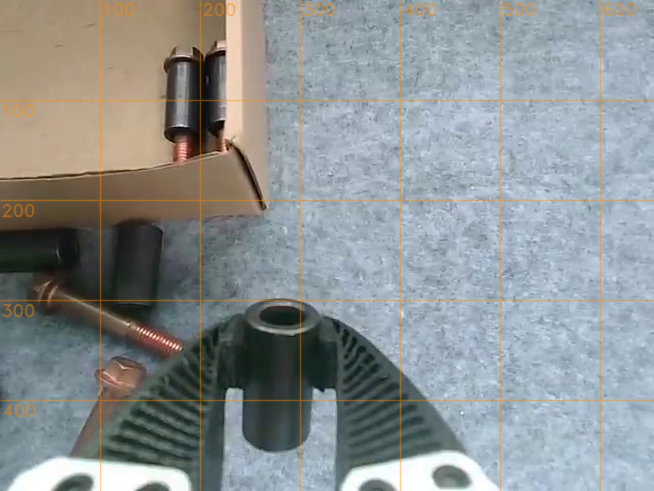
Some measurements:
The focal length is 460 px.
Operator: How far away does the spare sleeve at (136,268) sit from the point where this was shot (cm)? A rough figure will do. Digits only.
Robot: 19
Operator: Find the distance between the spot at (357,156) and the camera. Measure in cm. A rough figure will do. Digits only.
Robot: 22
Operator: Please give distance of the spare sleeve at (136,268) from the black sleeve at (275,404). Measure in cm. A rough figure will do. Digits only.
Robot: 10
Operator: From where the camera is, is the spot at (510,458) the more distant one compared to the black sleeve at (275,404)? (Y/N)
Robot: Y
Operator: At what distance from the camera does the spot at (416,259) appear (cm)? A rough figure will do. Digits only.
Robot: 20
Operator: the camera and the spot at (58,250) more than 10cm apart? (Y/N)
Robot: Y
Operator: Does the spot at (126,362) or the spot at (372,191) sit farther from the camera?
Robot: spot at (372,191)
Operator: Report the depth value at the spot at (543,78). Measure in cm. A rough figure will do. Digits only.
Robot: 22
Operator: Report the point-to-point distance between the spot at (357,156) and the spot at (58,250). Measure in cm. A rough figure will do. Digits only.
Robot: 14
